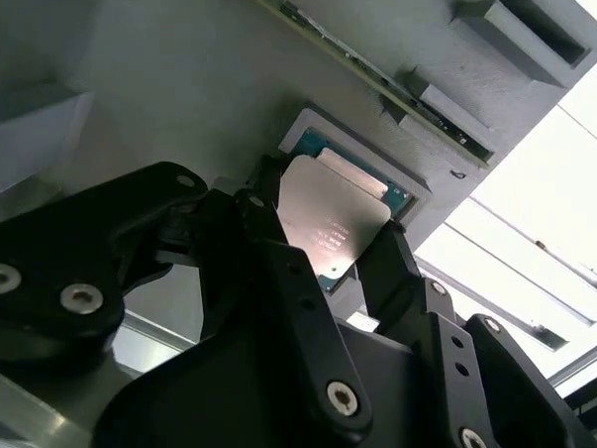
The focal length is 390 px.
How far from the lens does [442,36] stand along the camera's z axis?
12.9 cm

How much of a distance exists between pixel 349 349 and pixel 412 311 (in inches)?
1.46

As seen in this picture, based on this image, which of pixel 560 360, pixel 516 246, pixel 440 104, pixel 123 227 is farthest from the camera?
pixel 560 360

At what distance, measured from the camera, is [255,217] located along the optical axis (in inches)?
4.06

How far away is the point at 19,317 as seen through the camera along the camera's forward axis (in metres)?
0.055

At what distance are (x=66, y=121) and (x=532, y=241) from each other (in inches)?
7.82

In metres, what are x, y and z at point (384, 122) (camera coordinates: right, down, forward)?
(0.032, -0.037, 0.144)

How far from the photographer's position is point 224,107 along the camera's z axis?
0.143 metres

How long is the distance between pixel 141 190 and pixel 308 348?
56 mm

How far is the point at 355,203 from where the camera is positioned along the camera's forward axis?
5.57 inches

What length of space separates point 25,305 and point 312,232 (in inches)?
3.94

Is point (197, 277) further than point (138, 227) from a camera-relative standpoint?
Yes

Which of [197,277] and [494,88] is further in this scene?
[197,277]

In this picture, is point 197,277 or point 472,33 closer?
point 472,33

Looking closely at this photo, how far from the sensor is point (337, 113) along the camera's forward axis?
0.469 ft

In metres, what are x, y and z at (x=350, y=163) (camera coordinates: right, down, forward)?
(0.019, -0.022, 0.139)

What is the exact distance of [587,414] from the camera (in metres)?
1.152

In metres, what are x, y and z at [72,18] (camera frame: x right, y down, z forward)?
(-0.075, -0.069, 0.130)

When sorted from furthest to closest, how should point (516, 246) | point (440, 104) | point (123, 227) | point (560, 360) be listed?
point (560, 360) > point (516, 246) > point (440, 104) > point (123, 227)

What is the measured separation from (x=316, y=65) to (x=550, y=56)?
7.1 centimetres

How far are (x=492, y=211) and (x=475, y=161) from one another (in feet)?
0.185

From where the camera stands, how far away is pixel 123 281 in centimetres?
9.2

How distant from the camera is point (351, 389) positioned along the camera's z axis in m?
0.064
